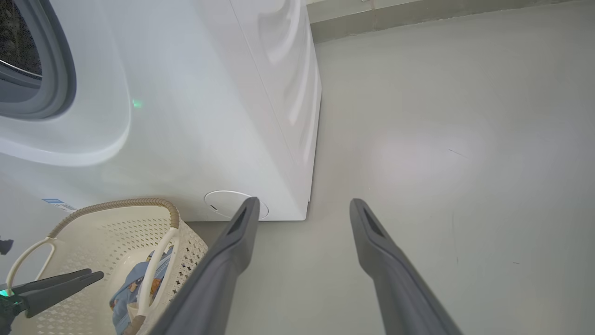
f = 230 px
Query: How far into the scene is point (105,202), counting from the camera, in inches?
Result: 16.9 in
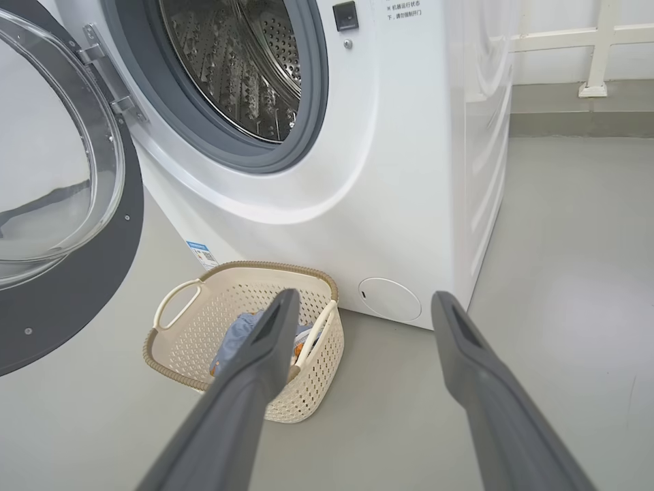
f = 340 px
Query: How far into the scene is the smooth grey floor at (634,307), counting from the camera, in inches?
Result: 18.5 in
